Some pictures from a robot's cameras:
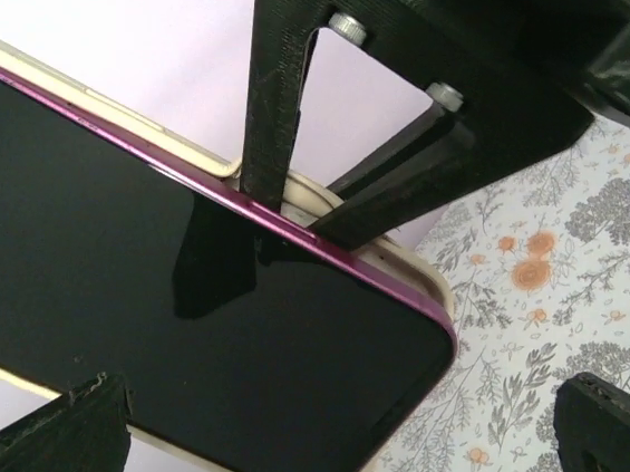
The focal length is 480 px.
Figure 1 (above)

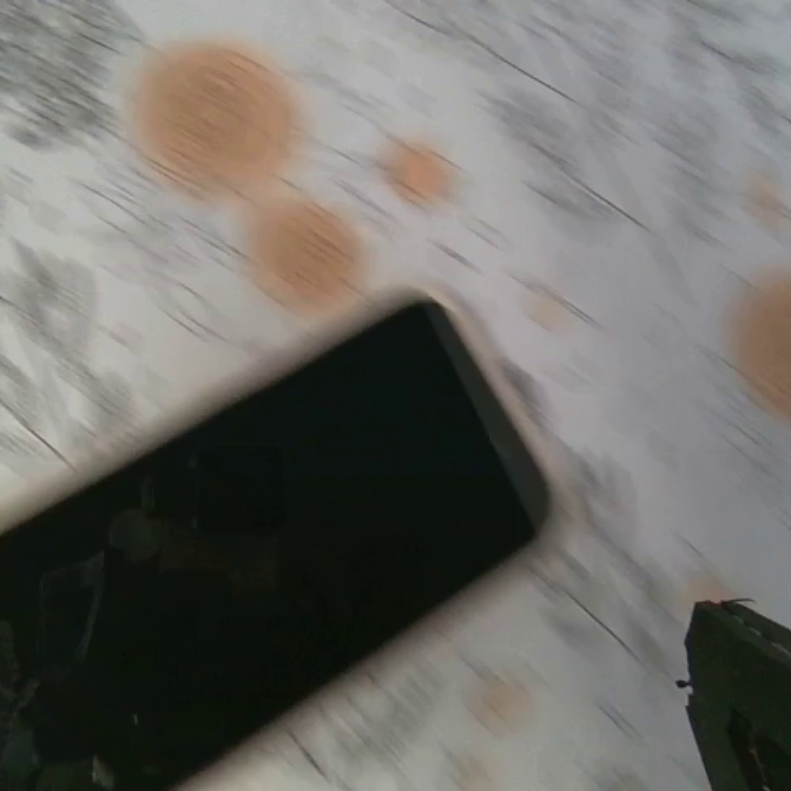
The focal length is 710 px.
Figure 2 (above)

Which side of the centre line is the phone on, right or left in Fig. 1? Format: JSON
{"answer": "left"}

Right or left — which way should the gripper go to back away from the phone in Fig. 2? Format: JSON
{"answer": "right"}

